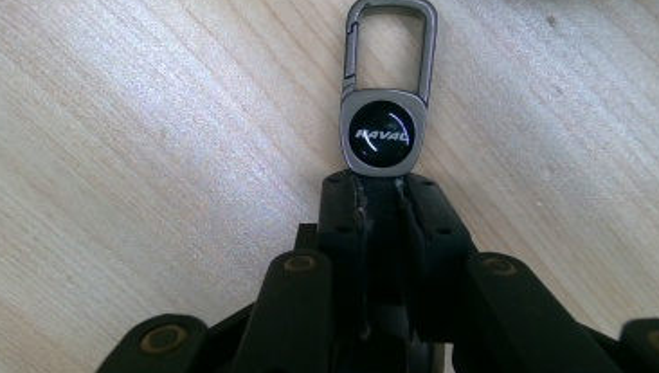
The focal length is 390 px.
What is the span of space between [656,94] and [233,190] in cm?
11.4

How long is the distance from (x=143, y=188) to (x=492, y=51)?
10.0cm

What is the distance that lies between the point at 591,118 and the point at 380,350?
8.0 centimetres

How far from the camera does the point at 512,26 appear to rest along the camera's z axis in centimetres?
9.5

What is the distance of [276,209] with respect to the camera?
0.110 m

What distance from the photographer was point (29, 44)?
0.102 meters

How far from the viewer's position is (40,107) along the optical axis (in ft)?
0.348

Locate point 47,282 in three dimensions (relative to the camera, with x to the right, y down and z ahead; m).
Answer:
(-0.084, 0.028, 0.118)

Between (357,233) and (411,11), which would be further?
(411,11)

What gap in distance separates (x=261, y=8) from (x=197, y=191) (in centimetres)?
5.1

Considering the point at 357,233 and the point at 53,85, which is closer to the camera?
the point at 357,233

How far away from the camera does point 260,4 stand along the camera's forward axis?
97mm

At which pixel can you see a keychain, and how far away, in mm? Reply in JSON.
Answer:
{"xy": [380, 110], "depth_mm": 79}

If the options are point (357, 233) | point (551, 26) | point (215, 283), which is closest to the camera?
point (357, 233)

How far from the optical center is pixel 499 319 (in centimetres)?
5.8

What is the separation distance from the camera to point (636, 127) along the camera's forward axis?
0.326ft

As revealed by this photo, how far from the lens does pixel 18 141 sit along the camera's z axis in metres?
0.109

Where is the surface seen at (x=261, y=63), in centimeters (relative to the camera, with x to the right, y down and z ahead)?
(-1.7, -3.1, 10.1)
